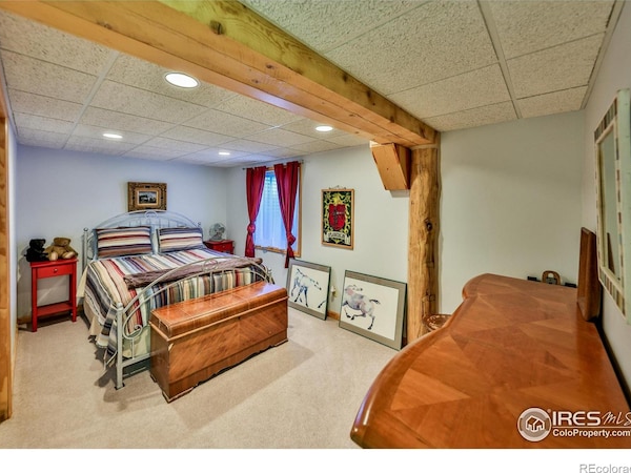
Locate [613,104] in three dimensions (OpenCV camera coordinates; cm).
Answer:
(92, -41, 90)

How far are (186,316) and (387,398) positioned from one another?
1892 mm

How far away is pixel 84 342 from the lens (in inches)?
117

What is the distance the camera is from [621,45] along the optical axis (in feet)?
3.40

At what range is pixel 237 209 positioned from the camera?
17.2 ft

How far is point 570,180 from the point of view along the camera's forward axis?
2102mm

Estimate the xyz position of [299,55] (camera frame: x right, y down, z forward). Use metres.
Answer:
(-0.07, -0.81, 1.28)

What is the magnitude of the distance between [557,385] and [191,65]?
1.70 m

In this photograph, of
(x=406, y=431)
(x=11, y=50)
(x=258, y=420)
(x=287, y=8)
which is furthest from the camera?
(x=258, y=420)

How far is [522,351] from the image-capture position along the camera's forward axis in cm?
104

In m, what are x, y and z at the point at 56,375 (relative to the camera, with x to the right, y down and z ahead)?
(-2.19, 1.18, 2.38)

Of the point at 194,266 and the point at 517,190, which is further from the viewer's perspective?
the point at 194,266

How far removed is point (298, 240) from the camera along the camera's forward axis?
414 centimetres

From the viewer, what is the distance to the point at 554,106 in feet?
6.46

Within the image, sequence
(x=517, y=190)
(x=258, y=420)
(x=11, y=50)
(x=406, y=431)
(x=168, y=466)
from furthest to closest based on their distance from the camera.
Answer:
(x=517, y=190), (x=258, y=420), (x=11, y=50), (x=168, y=466), (x=406, y=431)

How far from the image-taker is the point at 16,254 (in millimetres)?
3117

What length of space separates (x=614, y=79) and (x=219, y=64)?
155 centimetres

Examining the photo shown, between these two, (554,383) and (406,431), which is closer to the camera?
(406,431)

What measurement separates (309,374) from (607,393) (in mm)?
2036

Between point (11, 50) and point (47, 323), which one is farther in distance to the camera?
point (47, 323)

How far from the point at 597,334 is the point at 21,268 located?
5230 millimetres

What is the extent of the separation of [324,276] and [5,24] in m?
3.28

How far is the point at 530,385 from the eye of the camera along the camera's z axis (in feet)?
2.81
